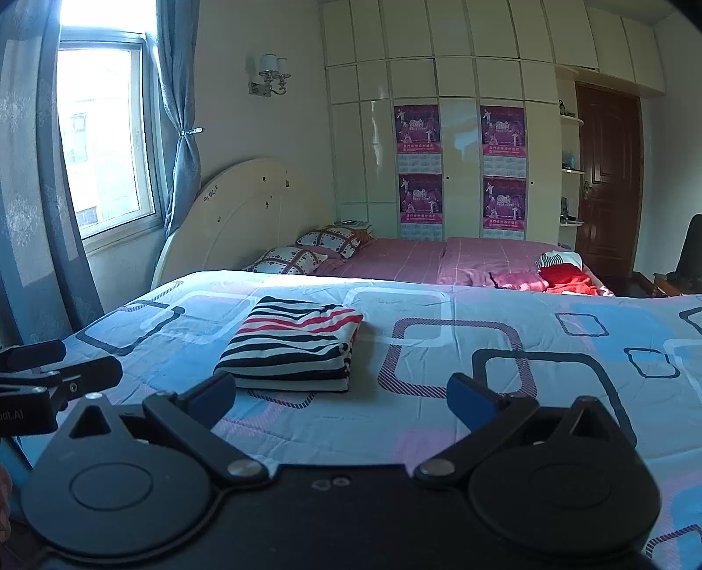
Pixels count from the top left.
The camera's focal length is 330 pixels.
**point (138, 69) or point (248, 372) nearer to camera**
point (248, 372)

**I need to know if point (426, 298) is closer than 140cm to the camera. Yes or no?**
Yes

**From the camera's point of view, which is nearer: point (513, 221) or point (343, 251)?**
point (343, 251)

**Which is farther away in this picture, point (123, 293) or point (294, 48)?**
point (294, 48)

